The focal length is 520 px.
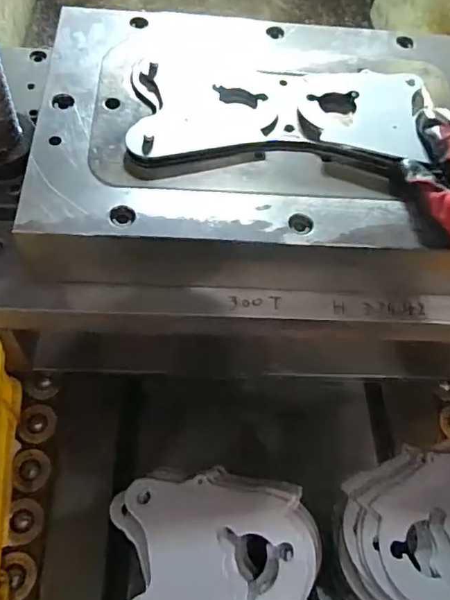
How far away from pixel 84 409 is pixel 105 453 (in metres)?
0.054

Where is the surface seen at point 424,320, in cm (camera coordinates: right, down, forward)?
(19.3, 1.7, 51.5)

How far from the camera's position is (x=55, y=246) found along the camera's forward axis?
1.544 feet

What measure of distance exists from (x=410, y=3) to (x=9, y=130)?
1151mm

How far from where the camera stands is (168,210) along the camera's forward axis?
0.437 m

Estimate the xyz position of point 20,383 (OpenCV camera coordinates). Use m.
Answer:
(-0.245, 0.097, 0.621)

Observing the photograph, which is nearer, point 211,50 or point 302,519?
point 302,519

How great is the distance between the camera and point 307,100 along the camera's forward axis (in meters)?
0.506

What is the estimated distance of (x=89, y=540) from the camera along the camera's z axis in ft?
1.903

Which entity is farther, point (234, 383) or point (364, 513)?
point (234, 383)

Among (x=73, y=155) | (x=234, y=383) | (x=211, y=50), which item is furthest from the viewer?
(x=234, y=383)

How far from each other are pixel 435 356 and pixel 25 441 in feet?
1.626

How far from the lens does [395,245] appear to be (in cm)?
44.4

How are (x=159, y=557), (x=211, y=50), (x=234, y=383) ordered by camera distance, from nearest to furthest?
(x=159, y=557)
(x=211, y=50)
(x=234, y=383)

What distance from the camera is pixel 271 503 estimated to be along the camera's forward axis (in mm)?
430

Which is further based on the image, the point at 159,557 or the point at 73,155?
the point at 73,155

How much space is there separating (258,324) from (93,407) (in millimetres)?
228

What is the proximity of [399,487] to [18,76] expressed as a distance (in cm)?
59.9

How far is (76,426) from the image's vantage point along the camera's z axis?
0.603m

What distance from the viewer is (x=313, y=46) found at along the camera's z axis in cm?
56.3

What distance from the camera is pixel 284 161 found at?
471mm

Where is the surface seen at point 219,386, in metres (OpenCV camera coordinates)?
(-0.008, 0.101, 0.635)

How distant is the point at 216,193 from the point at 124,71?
17.7 centimetres
